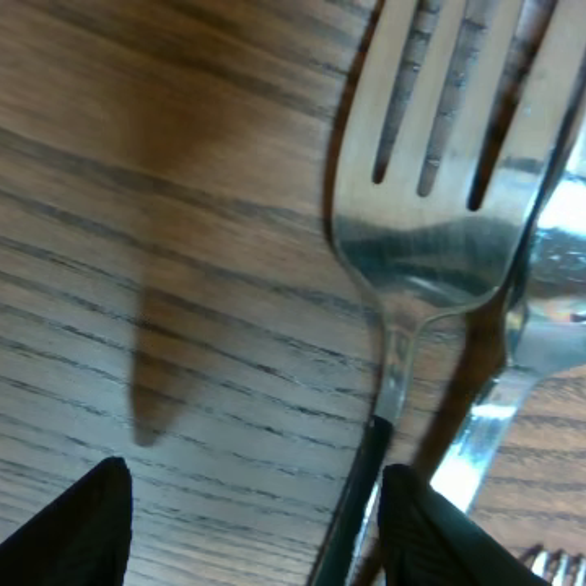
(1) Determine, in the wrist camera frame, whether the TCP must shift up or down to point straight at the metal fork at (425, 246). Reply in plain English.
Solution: In the wrist camera image, pointing straight at the metal fork at (425, 246) requires the gripper to move up.
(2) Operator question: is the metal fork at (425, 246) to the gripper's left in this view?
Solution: no
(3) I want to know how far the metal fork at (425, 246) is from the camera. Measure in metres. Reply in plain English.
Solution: The z-distance from the camera to the metal fork at (425, 246) is 0.078 m.
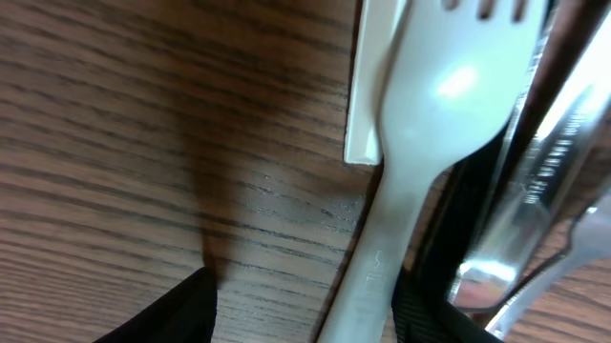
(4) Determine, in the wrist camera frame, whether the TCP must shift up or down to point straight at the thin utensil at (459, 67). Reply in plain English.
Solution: In the wrist camera image, pointing straight at the thin utensil at (459, 67) requires the gripper to move up.
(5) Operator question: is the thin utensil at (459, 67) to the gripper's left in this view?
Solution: no
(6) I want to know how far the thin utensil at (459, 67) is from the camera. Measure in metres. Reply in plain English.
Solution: The z-distance from the camera to the thin utensil at (459, 67) is 0.056 m.
